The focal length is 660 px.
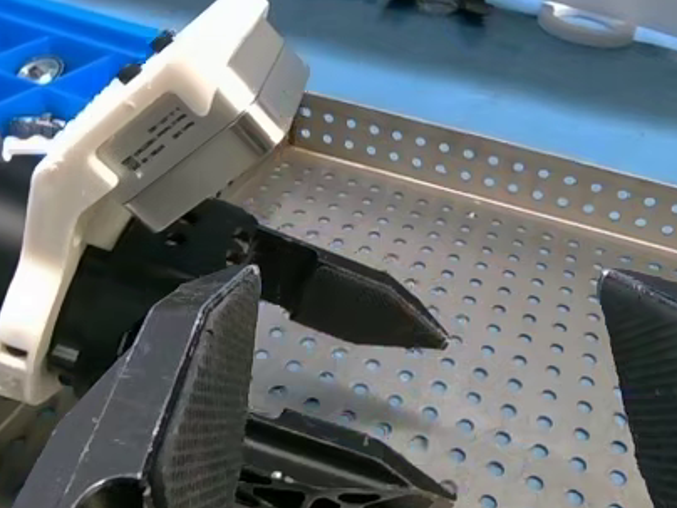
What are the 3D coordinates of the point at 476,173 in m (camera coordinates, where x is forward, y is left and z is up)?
(0.408, -0.085, 0.050)

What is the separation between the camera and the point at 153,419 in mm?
66

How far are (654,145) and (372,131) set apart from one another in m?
0.223

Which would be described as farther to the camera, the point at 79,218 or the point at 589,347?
the point at 589,347

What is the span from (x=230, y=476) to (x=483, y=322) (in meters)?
0.251

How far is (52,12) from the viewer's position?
456 millimetres

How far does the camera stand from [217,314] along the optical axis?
84mm

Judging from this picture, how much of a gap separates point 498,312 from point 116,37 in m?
0.310

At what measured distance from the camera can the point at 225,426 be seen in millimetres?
83

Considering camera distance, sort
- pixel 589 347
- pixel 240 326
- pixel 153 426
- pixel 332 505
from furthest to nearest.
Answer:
pixel 589 347, pixel 332 505, pixel 240 326, pixel 153 426

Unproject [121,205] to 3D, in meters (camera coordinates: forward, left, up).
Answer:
(0.160, 0.052, 0.012)

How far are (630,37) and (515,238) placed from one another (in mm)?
432

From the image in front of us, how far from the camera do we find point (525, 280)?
1.150ft

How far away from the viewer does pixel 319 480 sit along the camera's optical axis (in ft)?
0.589

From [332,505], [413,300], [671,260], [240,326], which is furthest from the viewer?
[671,260]

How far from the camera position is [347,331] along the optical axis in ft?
0.799

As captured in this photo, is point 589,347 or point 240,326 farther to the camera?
point 589,347

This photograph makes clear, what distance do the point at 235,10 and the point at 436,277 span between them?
0.730 ft

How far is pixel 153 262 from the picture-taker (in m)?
0.179

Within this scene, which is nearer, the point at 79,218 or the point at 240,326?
the point at 240,326

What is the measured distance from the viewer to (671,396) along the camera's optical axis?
0.269 ft

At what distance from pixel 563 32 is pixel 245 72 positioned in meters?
0.635

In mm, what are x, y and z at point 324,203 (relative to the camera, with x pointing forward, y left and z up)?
(391, 8, 30)
